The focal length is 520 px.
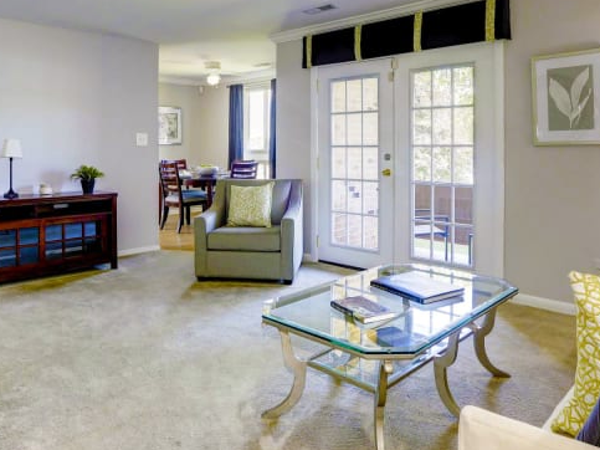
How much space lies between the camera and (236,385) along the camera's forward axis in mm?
2388

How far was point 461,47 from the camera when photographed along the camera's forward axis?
3.90m

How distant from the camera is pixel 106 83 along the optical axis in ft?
16.6

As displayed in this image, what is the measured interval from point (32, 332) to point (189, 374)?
122 centimetres

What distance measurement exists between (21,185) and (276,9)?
2.73 m

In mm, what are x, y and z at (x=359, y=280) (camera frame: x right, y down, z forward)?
(300, 280, 2650)

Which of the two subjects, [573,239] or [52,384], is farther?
[573,239]

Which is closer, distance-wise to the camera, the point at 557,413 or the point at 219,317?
the point at 557,413

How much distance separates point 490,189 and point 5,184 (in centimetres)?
405

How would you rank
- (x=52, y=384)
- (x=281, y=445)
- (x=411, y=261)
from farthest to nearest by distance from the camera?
(x=411, y=261)
(x=52, y=384)
(x=281, y=445)

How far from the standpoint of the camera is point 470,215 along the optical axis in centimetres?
402

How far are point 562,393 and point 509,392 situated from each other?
22 cm

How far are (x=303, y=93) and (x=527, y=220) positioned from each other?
2.35m

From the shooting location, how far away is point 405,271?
2824 millimetres

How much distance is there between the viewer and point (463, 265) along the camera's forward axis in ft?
13.4

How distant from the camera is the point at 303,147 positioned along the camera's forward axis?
5.02 meters

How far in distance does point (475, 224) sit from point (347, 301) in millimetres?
2116

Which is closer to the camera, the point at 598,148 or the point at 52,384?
the point at 52,384

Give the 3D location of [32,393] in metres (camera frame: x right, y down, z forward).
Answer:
(-1.20, 0.75, 2.29)

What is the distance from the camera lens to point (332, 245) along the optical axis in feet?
16.3

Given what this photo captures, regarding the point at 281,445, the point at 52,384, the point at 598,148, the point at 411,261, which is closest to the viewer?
the point at 281,445

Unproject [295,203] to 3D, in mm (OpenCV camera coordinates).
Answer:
(-49, -197, 4675)

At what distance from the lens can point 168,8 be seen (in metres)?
4.14
